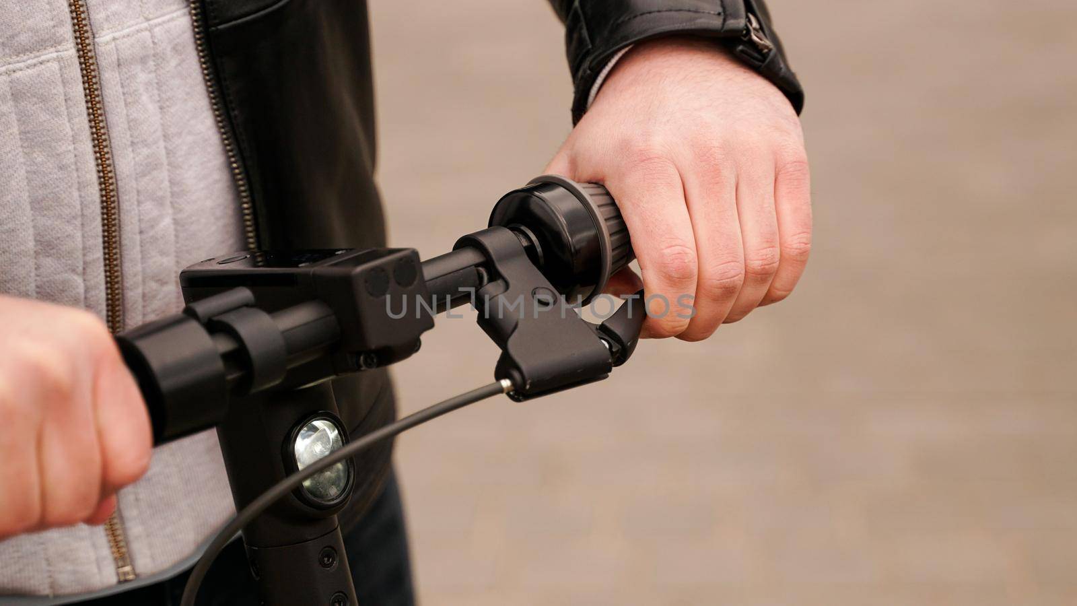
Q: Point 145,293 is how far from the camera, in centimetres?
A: Roughly 87.8 cm.
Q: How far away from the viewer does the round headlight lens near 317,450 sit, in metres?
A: Maybe 0.738 m.
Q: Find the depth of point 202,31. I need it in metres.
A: Around 0.855 m.
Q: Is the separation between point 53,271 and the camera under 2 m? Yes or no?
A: Yes
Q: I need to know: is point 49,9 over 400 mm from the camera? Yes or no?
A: Yes
